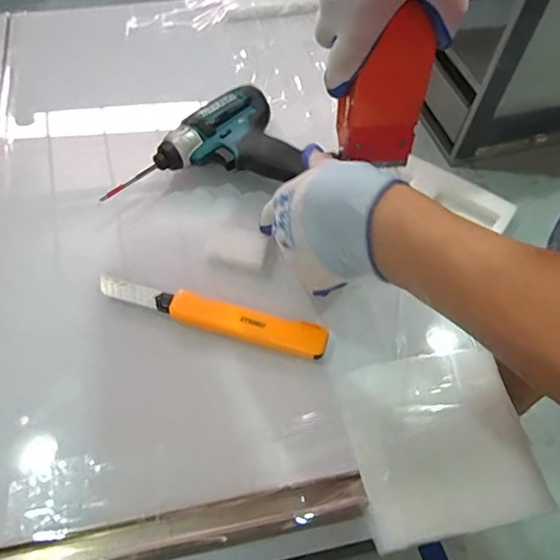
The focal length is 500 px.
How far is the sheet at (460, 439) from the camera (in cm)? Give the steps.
Edge pixels: (422, 354), (467, 533)
True size across the view ≈ 14.9 cm
Size in the image = √((467 − 422)² + (533 − 354)²) = 185 px
Depth = focal length × true size ÷ size in the image = 500 × 14.9 ÷ 185 = 40.3 cm
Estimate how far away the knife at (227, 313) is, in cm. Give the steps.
Edge pixels: (100, 287), (327, 344)
True size across the view ≈ 21.3 cm
Size in the image = √((327 − 100)² + (344 − 287)²) = 234 px
Depth = focal length × true size ÷ size in the image = 500 × 21.3 ÷ 234 = 45.5 cm
